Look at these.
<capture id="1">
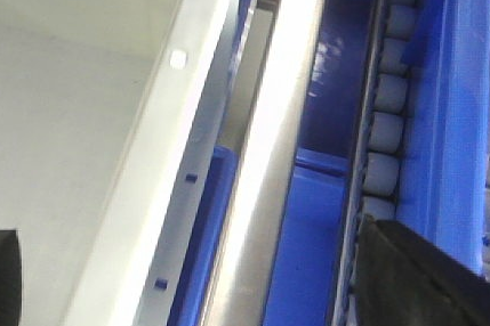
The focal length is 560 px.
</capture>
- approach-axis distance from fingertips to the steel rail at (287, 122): 28.7 cm
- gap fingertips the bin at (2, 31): 36.1 cm
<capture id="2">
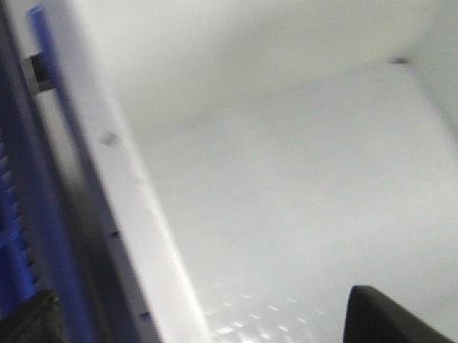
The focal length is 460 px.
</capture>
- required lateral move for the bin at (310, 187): right
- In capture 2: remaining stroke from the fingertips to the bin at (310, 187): 30.9 cm
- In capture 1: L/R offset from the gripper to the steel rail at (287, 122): 7.1 cm to the right
